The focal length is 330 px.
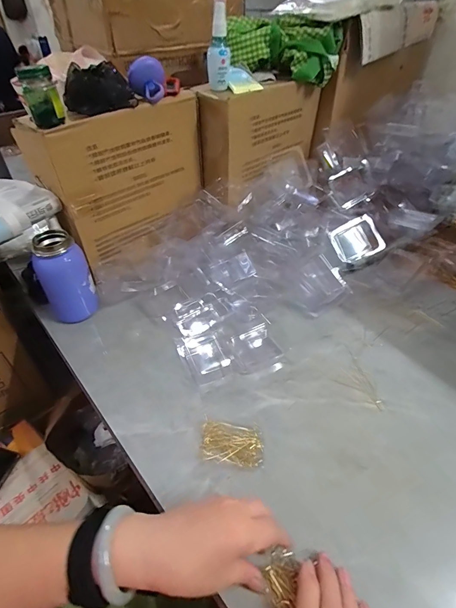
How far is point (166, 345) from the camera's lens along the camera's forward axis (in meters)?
0.517

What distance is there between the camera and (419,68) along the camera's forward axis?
0.848 m

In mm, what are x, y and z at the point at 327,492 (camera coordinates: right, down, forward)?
(108, 207, 368)

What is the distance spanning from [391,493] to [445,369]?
21.7 centimetres

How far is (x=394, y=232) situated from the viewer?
707 mm

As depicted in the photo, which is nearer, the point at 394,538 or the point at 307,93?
the point at 394,538

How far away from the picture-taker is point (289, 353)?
1.662 ft

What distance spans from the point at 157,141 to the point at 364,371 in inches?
19.80

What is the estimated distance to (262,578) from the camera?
29.9 cm

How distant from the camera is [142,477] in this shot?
371 mm

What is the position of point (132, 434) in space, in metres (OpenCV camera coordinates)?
(-0.121, 0.164, 0.408)

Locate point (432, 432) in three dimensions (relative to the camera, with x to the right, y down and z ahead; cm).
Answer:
(24.9, 15.7, 41.7)

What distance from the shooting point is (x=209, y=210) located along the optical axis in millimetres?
670

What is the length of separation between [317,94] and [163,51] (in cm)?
34.4

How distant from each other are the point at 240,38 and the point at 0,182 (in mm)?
531

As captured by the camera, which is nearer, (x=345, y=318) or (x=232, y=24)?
(x=345, y=318)

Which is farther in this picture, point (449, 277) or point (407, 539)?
point (449, 277)

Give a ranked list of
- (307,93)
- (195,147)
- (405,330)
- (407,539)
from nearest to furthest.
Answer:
(407,539), (405,330), (195,147), (307,93)

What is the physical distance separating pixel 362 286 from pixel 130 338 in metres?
0.420

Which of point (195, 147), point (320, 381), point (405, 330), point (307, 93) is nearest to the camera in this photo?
point (320, 381)

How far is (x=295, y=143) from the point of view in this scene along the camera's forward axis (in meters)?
0.753

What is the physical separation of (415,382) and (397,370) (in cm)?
2.6

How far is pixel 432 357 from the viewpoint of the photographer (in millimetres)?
509
